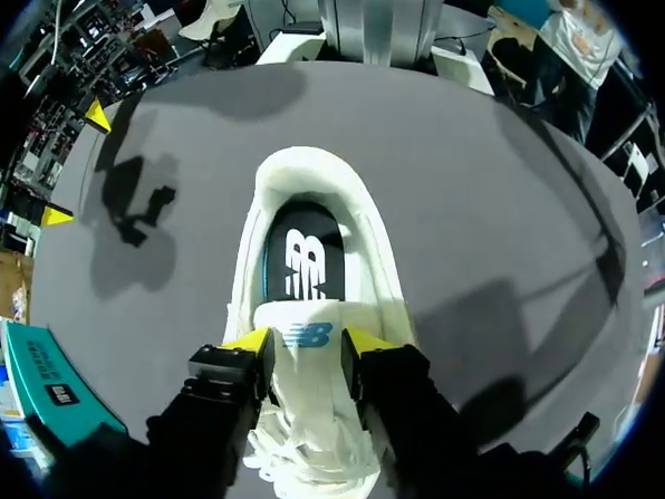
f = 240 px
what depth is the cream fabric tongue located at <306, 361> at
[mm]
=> 124 mm.
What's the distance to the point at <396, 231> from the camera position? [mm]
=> 210 mm.
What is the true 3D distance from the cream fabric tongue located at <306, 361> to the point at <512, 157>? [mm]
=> 321 mm.
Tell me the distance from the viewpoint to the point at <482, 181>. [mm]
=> 216 mm.
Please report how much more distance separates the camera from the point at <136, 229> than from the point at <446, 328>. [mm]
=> 44 mm.
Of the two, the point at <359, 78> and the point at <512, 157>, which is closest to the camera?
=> The point at <512, 157>.
